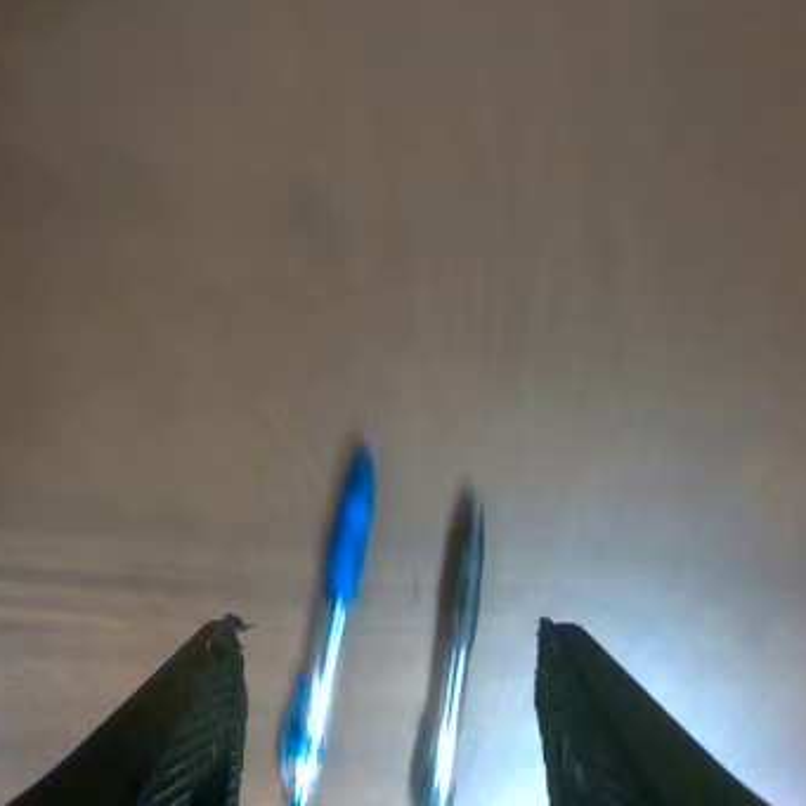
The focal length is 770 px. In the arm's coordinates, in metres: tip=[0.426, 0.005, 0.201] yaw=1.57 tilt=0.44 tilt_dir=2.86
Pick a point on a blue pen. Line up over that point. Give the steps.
Blue pen: at (303, 736)
Where the gripper would land: (326, 464)
Error right in the picture ≈ -0.008 m
Error up in the picture ≈ -0.108 m
Picture right, in the arm's axes = (cos(yaw), sin(yaw)) = (cos(1.57), sin(1.57)) = (0.001, 1.000)
Picture up, in the arm's axes = (-sin(yaw), cos(yaw)) = (-1.000, 0.001)
Move = error right · picture right + error up · picture up = -0.008 · (0.001, 1.000) + (-0.108) · (-1.000, 0.001) = (0.108, -0.008) m
Goal = tip + move = (0.426, 0.005) + (0.108, -0.008) = (0.534, -0.003) m
Length of the move = √(0.108² + (-0.008)²) = 0.108 m
Lined up before moving (within 0.02 m)? 0.108 ≥ 0.02, so no
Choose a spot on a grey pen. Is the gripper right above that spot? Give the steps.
Grey pen: at (466, 537)
Where the gripper would land: (326, 464)
Error right in the picture ≈ 0.057 m
Error up in the picture ≈ -0.029 m
Picture right, in the arm's axes = (cos(yaw), sin(yaw)) = (cos(1.57), sin(1.57)) = (0.001, 1.000)
Picture up, in the arm's axes = (-sin(yaw), cos(yaw)) = (-1.000, 0.001)
Move = error right · picture right + error up · picture up = 0.057 · (0.001, 1.000) + (-0.029) · (-1.000, 0.001) = (0.029, 0.057) m
Goal = tip + move = (0.426, 0.005) + (0.029, 0.057) = (0.455, 0.062) m
Length of the move = √(0.029² + 0.057²) = 0.064 m
Lined up (within 0.02 m)? 0.064 ≥ 0.02, so no
